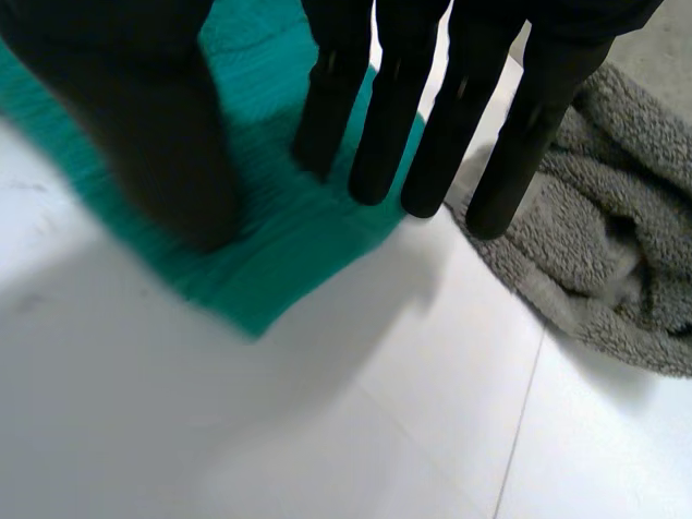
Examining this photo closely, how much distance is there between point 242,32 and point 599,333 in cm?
21.7

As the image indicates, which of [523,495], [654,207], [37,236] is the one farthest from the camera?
[654,207]

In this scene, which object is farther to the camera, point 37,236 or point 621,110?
point 621,110

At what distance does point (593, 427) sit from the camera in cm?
19.3

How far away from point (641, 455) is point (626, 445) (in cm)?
1.0

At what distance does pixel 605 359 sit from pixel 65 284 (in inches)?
9.27

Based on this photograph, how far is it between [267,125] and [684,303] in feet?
0.63

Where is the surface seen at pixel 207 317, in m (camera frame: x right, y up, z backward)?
(-0.040, -0.017, -0.123)

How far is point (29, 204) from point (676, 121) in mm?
243

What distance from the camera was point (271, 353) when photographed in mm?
128

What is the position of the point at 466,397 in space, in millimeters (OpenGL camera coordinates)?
(45, -52, -161)

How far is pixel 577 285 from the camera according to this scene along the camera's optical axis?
20.0 cm

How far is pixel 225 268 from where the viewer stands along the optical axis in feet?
0.44

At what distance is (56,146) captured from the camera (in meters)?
0.12

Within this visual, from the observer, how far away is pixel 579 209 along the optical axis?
204 mm

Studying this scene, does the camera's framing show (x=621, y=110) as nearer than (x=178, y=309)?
No

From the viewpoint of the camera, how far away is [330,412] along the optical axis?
0.13 metres

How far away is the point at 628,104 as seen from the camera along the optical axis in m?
0.19

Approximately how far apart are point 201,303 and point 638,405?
0.712 ft

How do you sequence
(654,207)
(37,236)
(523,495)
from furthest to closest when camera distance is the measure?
(654,207)
(523,495)
(37,236)

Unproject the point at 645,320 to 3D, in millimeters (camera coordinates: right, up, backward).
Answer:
(136, -27, -194)

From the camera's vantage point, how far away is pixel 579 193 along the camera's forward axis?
21.0cm
